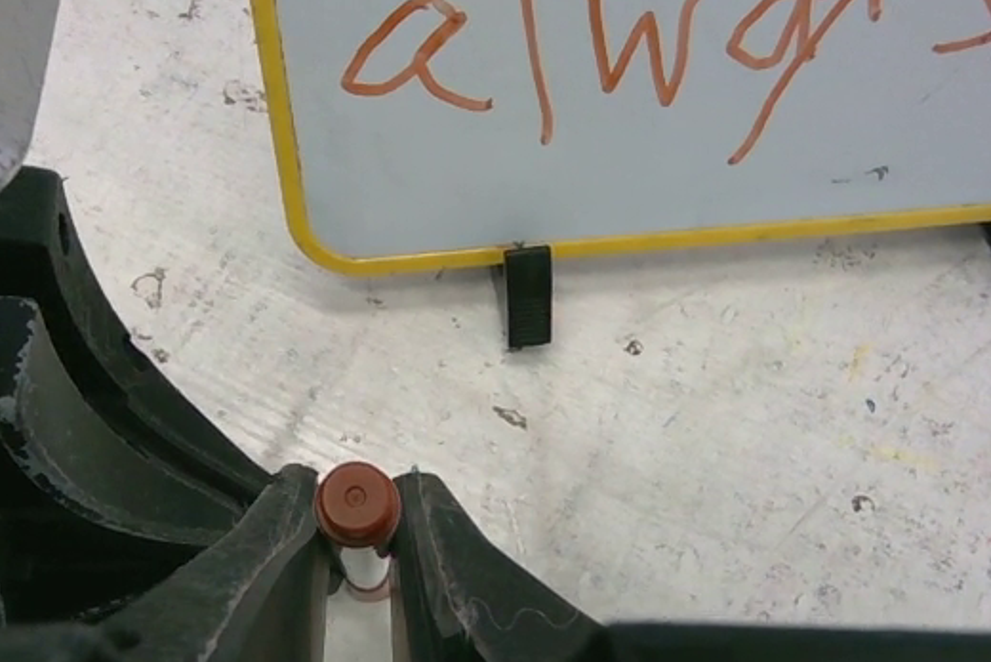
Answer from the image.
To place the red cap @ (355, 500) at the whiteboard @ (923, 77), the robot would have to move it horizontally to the right in the image.
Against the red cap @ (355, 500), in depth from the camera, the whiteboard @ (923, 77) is farther.
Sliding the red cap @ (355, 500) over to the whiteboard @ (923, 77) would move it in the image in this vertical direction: up.
